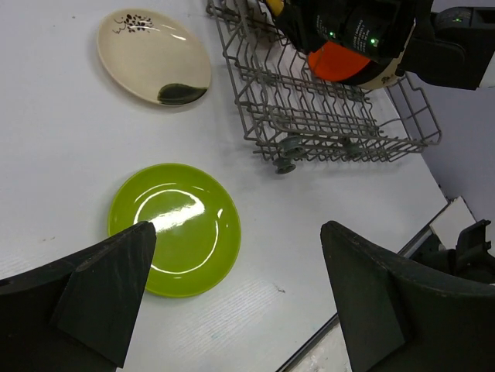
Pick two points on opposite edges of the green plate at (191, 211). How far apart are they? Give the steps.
True size: about 14.9 cm
Opposite edges: (139, 172), (216, 283)
Size in pixels = sqrt((216 - 139)^2 + (283 - 172)^2) = 135 px
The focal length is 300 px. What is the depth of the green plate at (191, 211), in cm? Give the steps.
Distance = focal length * true size / size in pixels = 300 * 14.9 / 135 = 33.1 cm
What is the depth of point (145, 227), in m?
0.138
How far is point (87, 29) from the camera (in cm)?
37.1
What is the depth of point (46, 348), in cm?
7.1
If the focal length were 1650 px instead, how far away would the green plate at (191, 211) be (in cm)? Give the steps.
Distance = focal length * true size / size in pixels = 1650 * 14.9 / 135 = 182.1 cm
